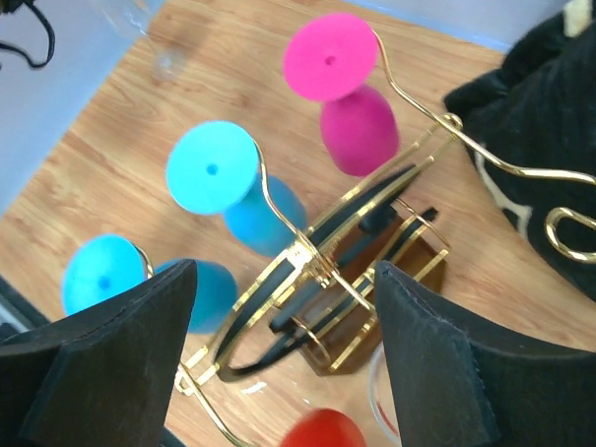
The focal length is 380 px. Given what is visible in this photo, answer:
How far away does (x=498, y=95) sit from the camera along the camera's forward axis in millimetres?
462

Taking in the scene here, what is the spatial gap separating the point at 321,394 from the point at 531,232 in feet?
1.016

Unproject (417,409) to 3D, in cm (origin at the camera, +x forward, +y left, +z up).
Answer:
(9.8, -3.1, -4.8)

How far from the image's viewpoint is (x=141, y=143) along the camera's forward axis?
66.1cm

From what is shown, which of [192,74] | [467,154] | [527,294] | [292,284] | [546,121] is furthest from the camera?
[192,74]

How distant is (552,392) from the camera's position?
0.050m

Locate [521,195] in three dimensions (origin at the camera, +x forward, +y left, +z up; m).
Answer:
(0.382, -0.226, 0.028)

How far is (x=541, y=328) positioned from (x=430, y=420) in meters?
0.452

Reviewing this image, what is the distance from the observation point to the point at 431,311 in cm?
9.3

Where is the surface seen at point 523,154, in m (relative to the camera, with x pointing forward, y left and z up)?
(0.372, -0.222, 0.068)

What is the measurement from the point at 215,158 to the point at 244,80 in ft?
1.323

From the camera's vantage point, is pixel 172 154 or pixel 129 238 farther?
pixel 129 238

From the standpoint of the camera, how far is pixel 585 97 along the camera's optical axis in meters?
0.297

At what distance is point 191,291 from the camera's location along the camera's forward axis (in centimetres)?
14.4

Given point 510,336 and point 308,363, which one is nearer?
point 510,336

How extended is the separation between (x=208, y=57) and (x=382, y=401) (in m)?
0.618

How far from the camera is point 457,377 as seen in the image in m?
0.073

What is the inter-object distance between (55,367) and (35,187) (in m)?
0.763

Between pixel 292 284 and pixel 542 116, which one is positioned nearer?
pixel 292 284

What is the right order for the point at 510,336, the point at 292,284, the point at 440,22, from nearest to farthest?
the point at 510,336
the point at 292,284
the point at 440,22

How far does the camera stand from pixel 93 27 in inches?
27.99

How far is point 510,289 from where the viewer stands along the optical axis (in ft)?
1.540

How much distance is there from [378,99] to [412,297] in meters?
0.301
